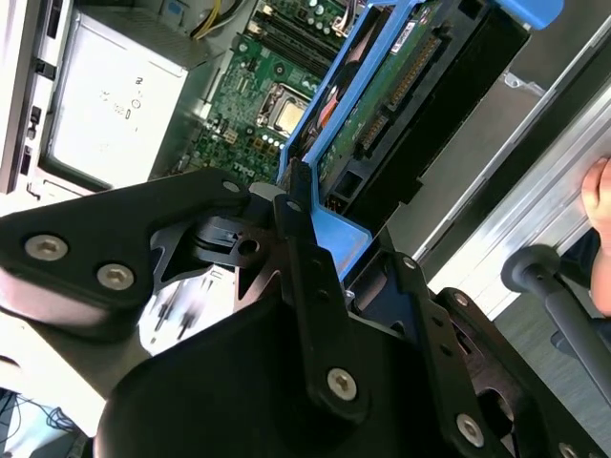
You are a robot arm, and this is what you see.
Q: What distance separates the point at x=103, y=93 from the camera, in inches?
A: 10.8
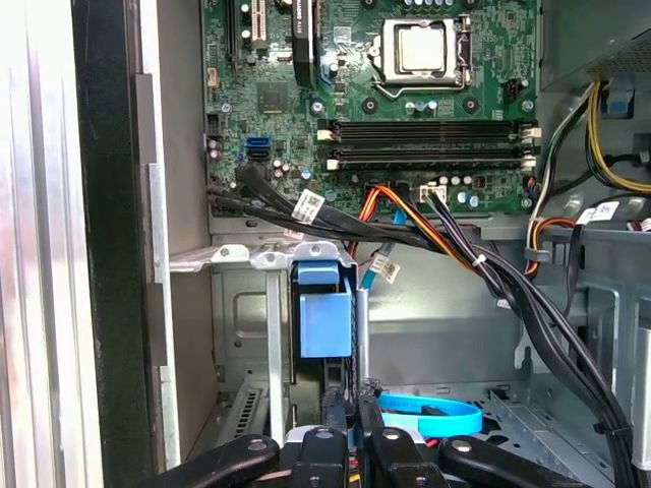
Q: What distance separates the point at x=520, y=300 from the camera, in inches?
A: 9.3
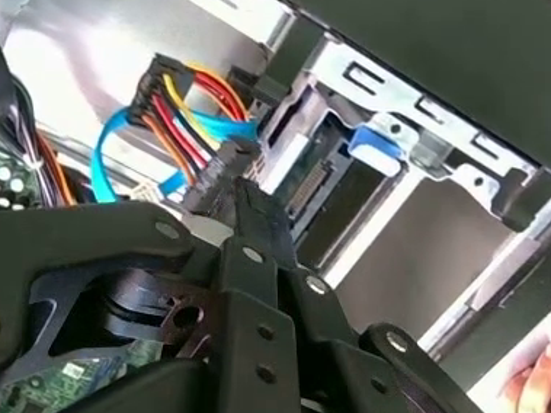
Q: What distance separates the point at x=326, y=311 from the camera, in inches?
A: 4.7
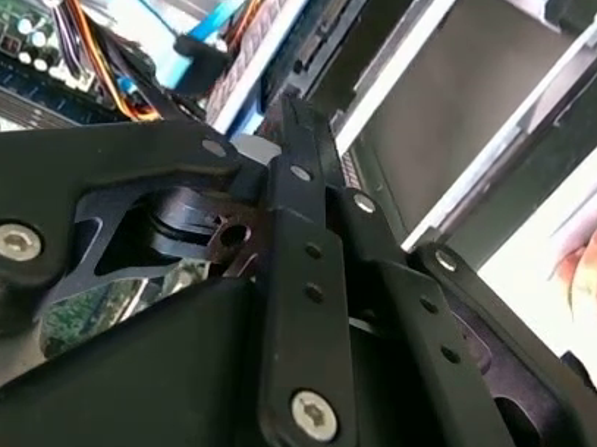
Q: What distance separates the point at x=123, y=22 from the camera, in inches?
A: 5.5
